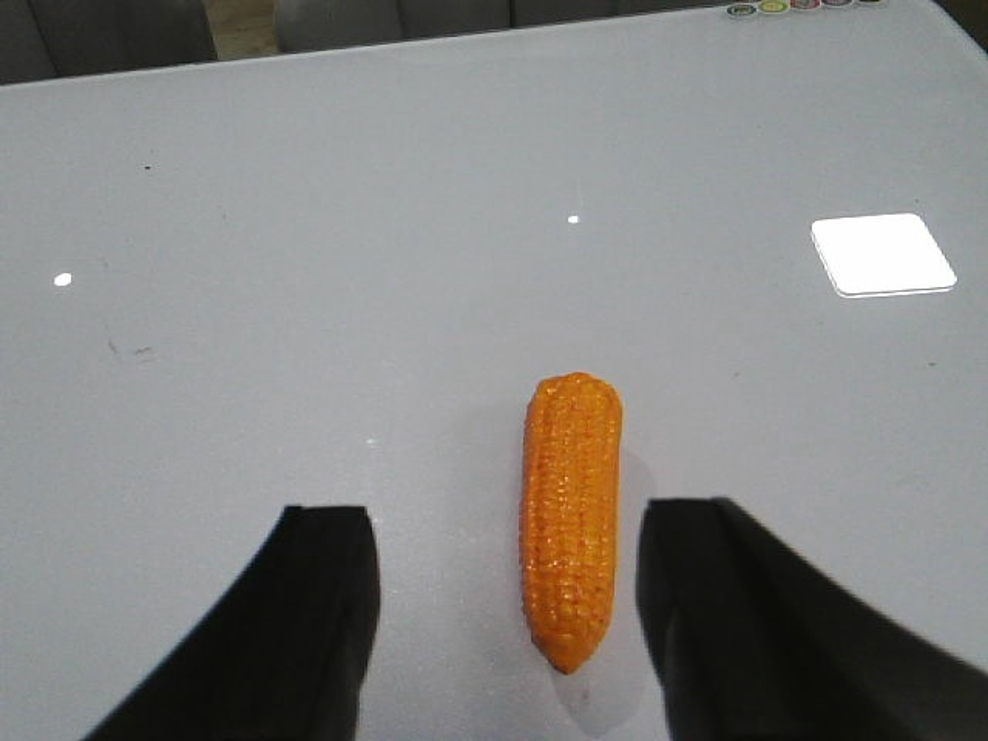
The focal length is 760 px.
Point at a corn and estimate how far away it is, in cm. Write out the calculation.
Location: (567, 541)
Endpoints: (563, 672), (574, 374)
Apparent size = √((574 − 563)² + (672 − 374)²) = 298 px
Actual size ≈ 13.4 cm
Depth = focal length × actual size ÷ apparent size = 760 × 13.4 ÷ 298 = 34.2 cm
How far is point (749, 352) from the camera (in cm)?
42.0
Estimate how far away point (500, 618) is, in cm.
33.2
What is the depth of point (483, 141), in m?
0.600
